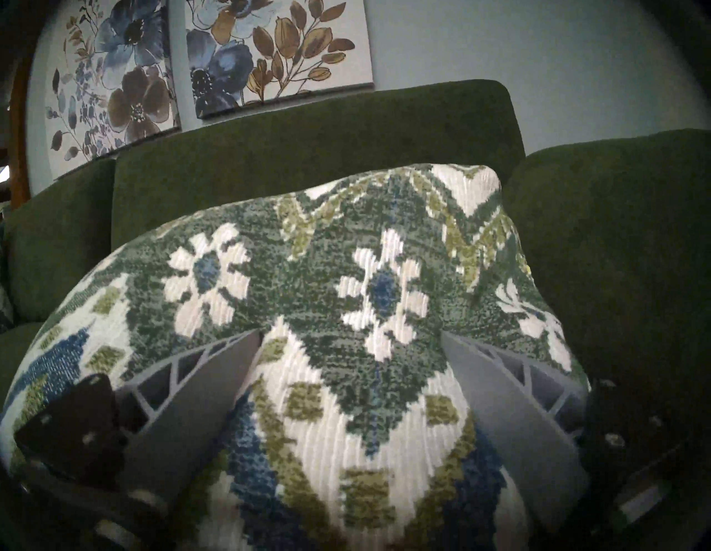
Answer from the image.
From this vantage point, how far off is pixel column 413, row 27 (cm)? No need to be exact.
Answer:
73 cm
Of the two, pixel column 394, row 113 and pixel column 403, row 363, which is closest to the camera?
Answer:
Pixel column 403, row 363
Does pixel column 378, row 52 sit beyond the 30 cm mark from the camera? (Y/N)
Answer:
Y
